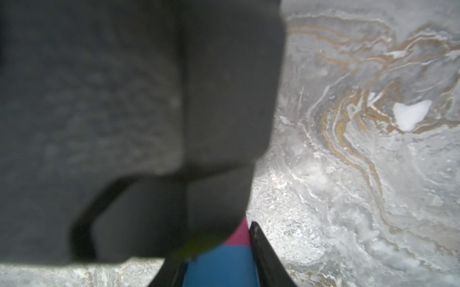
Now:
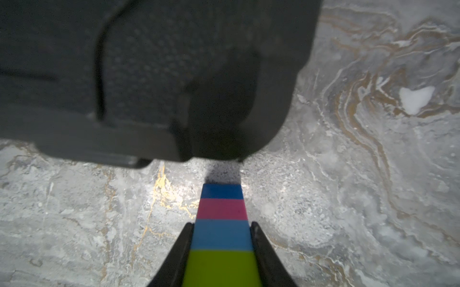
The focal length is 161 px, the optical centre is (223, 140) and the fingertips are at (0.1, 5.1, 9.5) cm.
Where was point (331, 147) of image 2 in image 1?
[320, 168]
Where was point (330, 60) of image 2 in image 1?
[315, 77]
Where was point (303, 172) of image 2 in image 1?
[290, 195]
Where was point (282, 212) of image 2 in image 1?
[270, 234]
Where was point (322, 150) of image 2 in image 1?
[310, 173]
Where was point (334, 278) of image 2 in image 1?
out of view
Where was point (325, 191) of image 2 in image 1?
[314, 213]
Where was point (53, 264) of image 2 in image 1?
out of view
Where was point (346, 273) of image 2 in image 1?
[338, 286]
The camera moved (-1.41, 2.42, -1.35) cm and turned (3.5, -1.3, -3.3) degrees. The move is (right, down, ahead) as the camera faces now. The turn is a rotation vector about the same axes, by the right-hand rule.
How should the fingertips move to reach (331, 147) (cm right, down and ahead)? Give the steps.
In image 1: (320, 168)
Lens distortion: small
Corrected for the turn = (320, 168) rotated by (-3.5, 1.3, 3.3) degrees = (324, 185)
Disparity in y = 185 - 147 = 38 px
Pixels from centre = 185 - 140 = 45 px
Depth = (focal length · move down - pixels from centre · move ahead) / disparity = (161 · 2.42 - 45 · (-1.35)) / 38 = (389.62 - (-60.75)) / 38 = 450.37 / 38 = 11.9 cm
Right of the camera = (x - centre x) · depth / focal length = (331 - 223) · 11.9 / 161 = 8.0 cm
Down from the camera = (y - centre y) · depth / focal length = (147 - 140) · 11.9 / 161 = 0.5 cm
Offset = (right, down, depth) - fingertips = (8.0, 0.5, 11.9) - (0.1, 5.1, 9.5) = (7.9, -4.6, 2.4) cm
If I closed now, would that point be between the fingertips? no
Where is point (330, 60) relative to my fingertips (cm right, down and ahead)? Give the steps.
In image 1: (315, 77)
Lens distortion: small
Corrected for the turn = (315, 77) rotated by (-3.5, 1.3, 3.3) degrees = (321, 93)
Disparity in y = 93 - 60 = 33 px
Pixels from centre = 93 - 140 = -47 px
Depth = (focal length · move down - pixels from centre · move ahead) / disparity = (161 · 2.42 - (-47) · (-1.35)) / 33 = (389.62 - 63.45) / 33 = 326.17 / 33 = 9.9 cm
Right of the camera ≈ 6.6 cm
Down from the camera ≈ -4.6 cm
Offset = (right, down, depth) - fingertips = (6.6, -4.6, 9.9) - (0.1, 5.1, 9.5) = (6.5, -9.7, 0.4) cm
If I closed now, would that point be between the fingertips? no
